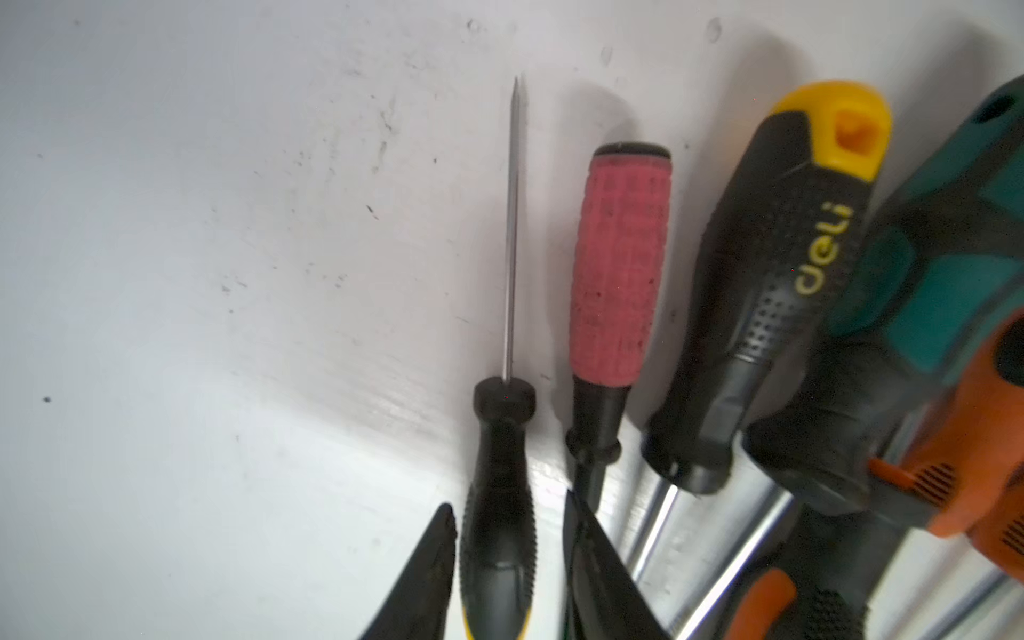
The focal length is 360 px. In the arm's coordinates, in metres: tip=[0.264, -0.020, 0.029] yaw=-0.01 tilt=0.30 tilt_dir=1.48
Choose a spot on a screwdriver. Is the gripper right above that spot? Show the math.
Screwdriver: pixel (499, 534)
Going straight down, the gripper lands at: (509, 516)
Gap right in the image ≈ -0.003 m
Gap up in the image ≈ 0.001 m
Image right, in the arm's axes = (cos(yaw), sin(yaw)) = (cos(-0.01), sin(-0.01)) = (1.000, -0.010)
Image up, in the arm's axes = (-sin(yaw), cos(yaw)) = (0.010, 1.000)
Move = gap right × image right + gap up × image up = -0.003 × (1.000, -0.010) + 0.001 × (0.010, 1.000) = (-0.003, 0.001) m
Goal = tip + move = (0.264, -0.020) + (-0.003, 0.001) = (0.261, -0.019) m
Distance to move = √((-0.003)² + 0.001²) = 0.003 m
Lined up (within 0.02 m)? 0.003 < 0.02, so yes
